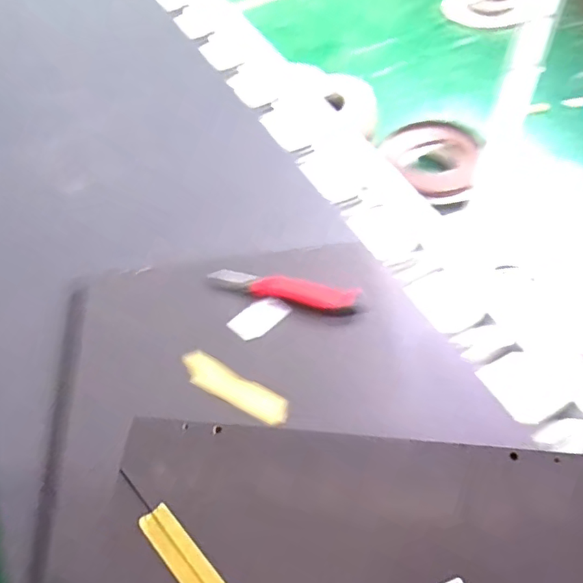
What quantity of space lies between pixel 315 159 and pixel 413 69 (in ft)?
5.841

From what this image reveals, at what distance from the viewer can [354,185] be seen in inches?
38.62

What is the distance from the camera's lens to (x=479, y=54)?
7.849 ft

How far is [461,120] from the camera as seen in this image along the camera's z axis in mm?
2518

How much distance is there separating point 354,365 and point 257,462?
11.00 inches

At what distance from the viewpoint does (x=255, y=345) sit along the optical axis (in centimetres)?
73.2

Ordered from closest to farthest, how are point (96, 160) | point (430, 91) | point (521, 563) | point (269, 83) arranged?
point (521, 563) → point (96, 160) → point (269, 83) → point (430, 91)

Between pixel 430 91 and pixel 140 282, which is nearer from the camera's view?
pixel 140 282

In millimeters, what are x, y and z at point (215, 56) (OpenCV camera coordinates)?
(-174, -539, 1240)

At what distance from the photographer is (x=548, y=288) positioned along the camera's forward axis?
1589mm

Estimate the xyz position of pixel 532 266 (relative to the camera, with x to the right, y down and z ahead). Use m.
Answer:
(0.732, -0.076, 1.644)

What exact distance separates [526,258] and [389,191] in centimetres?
88.1

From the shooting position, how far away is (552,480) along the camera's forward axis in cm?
43.3

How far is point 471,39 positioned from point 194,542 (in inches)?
100.96

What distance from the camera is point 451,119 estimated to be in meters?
2.502

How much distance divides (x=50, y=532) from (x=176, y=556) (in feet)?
0.748

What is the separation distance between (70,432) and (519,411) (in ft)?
1.889

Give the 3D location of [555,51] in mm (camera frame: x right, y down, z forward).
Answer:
(1191, -1080, 2434)

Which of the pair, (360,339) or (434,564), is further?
(360,339)

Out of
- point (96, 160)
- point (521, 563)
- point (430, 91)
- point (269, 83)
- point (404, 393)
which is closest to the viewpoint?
point (521, 563)

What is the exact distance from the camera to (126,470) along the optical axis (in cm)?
49.6

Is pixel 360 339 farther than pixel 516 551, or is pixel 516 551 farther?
pixel 360 339

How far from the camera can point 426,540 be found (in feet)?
1.504
